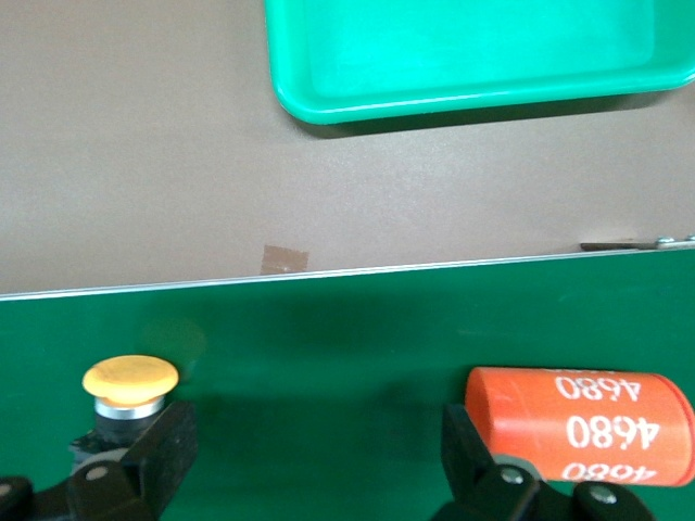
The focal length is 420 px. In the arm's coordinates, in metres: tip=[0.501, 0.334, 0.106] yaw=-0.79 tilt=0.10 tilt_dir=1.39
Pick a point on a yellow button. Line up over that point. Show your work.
Yellow button: at (128, 380)
Spot straight below the gripper: (332, 380)
Offset right in the picture ≈ -0.093 m
Offset up in the picture ≈ 0.006 m
Picture right, in the arm's axes = (cos(yaw), sin(yaw)) = (cos(-0.79), sin(-0.79)) = (0.704, -0.710)
Picture up, in the arm's axes = (-sin(yaw), cos(yaw)) = (0.710, 0.704)
Move = offset right × picture right + offset up × picture up = -0.093 × (0.704, -0.710) + 0.006 × (0.710, 0.704) = (-0.061, 0.070) m
New position = tip + move = (0.501, 0.334) + (-0.061, 0.070) = (0.440, 0.404) m
Distance to move = √((-0.061)² + 0.070²) = 0.093 m
Lined up already (within 0.02 m)? 0.093 ≥ 0.02, so no
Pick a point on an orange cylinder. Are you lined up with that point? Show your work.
Orange cylinder: at (597, 426)
Spot straight below the gripper: (332, 380)
Offset right in the picture ≈ 0.111 m
Offset up in the picture ≈ -0.009 m
Picture right, in the arm's axes = (cos(yaw), sin(yaw)) = (cos(-0.79), sin(-0.79)) = (0.704, -0.710)
Picture up, in the arm's axes = (-sin(yaw), cos(yaw)) = (0.710, 0.704)
Move = offset right × picture right + offset up × picture up = 0.111 × (0.704, -0.710) + (-0.009) × (0.710, 0.704) = (0.072, -0.085) m
New position = tip + move = (0.501, 0.334) + (0.072, -0.085) = (0.573, 0.249) m
Distance to move = √(0.072² + (-0.085)²) = 0.111 m
Lined up (within 0.02 m)? 0.111 ≥ 0.02, so no
